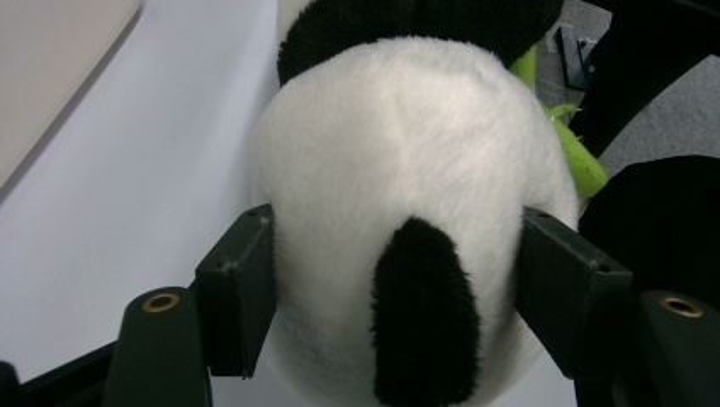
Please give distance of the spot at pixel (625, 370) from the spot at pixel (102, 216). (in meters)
0.245 m
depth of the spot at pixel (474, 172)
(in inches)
3.3 in
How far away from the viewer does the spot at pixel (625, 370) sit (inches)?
2.5 in
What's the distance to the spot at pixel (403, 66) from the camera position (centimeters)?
9.2 cm
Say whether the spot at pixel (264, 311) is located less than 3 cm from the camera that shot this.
no
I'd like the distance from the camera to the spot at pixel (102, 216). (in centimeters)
21.1 cm
